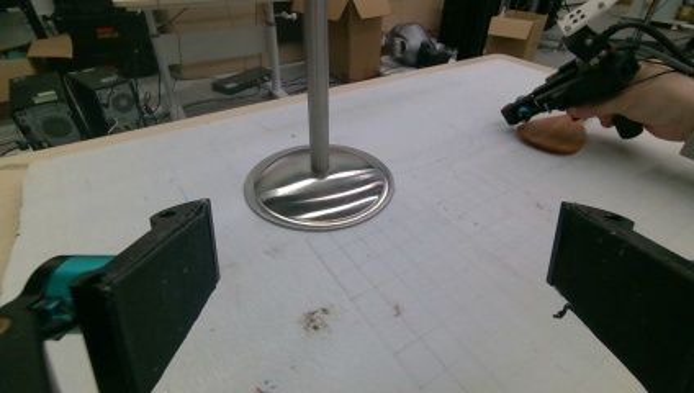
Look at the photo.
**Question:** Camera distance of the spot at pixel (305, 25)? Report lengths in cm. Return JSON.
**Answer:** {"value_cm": 27.8}

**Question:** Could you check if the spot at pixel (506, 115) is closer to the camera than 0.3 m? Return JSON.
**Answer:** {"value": false}

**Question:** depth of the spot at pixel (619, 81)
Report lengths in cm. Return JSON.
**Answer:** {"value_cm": 37.0}

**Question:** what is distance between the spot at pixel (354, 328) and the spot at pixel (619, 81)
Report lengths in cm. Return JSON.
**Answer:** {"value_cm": 37.5}

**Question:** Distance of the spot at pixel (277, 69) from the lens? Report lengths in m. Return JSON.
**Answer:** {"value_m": 2.066}

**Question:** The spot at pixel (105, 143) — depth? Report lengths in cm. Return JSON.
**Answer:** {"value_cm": 43.0}

